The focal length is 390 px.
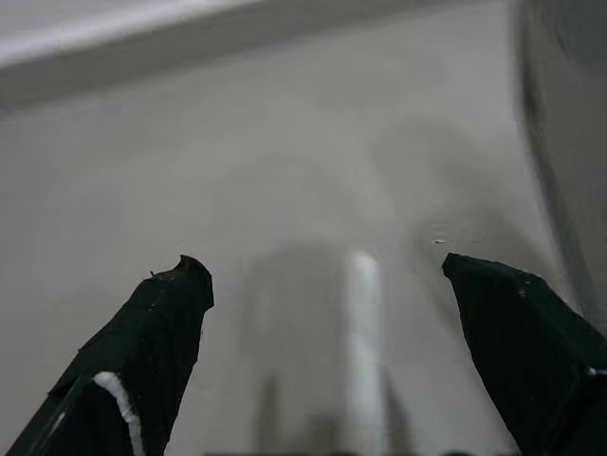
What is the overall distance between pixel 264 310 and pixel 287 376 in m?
0.045

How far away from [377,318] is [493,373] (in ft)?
0.494

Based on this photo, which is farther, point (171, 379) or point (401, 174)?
point (401, 174)

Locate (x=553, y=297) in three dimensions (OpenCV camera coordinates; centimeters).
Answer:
(4.6, 1.3, 7.2)

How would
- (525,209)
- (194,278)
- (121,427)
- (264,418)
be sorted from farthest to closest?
(525,209)
(264,418)
(194,278)
(121,427)

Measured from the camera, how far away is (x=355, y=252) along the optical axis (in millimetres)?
262

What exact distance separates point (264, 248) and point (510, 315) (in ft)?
0.707

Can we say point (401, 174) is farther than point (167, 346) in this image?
Yes

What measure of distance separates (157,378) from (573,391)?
0.070 metres

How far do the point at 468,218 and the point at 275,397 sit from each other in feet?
0.550

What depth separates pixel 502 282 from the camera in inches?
3.08

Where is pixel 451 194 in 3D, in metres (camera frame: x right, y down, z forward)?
(0.103, -0.024, 0.273)

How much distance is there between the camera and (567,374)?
6.1cm

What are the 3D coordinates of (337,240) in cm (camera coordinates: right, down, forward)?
(2.1, 0.9, 27.1)

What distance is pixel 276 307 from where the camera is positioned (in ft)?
0.813

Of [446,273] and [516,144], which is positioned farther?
[516,144]

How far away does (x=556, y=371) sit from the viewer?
64mm

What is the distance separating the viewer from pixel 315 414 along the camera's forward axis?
208 mm

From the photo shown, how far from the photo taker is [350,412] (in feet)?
0.673

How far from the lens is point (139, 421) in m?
0.064

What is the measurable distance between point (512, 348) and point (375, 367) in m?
0.151

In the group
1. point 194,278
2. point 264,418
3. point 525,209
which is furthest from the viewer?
point 525,209

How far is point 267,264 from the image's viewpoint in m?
0.270
